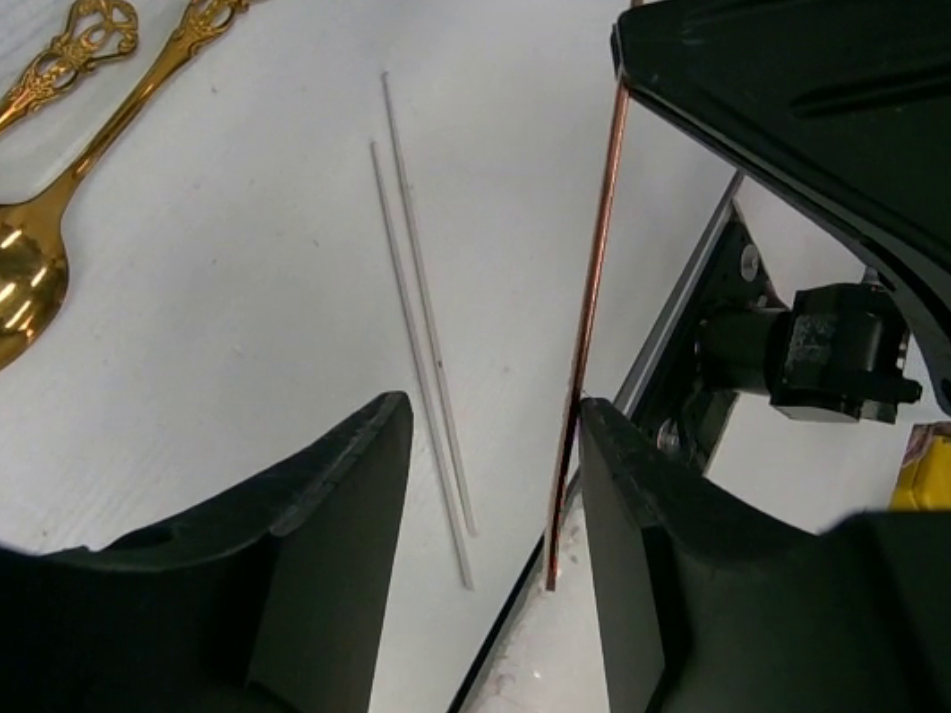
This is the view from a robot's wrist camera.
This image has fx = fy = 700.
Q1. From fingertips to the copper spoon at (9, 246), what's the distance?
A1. 6.3 inches

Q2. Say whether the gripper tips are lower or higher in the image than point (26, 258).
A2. lower

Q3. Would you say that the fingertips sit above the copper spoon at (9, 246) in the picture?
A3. no

